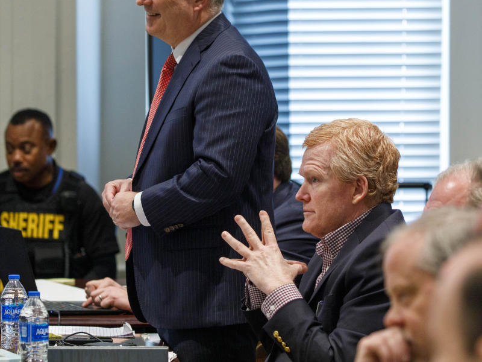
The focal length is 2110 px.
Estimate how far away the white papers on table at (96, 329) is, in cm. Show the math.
Endpoints: (48, 332), (132, 329)
True span ≈ 18.7 cm
Span in pixels = √((132 - 48)² + (332 - 329)²) = 84 px
Depth = focal length · true span / span in pixels = 2110 · 18.7 / 84 = 469.7 cm
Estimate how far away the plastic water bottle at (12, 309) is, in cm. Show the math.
Endpoints: (17, 274), (5, 349)
True span ≈ 16.9 cm
Span in pixels = √((17 - 5)² + (349 - 274)²) = 76 px
Depth = focal length · true span / span in pixels = 2110 · 16.9 / 76 = 469.2 cm
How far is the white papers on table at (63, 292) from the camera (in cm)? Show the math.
Endpoints: (37, 290), (84, 291)
True span ≈ 11.8 cm
Span in pixels = √((84 - 37)² + (291 - 290)²) = 47 px
Depth = focal length · true span / span in pixels = 2110 · 11.8 / 47 = 529.7 cm
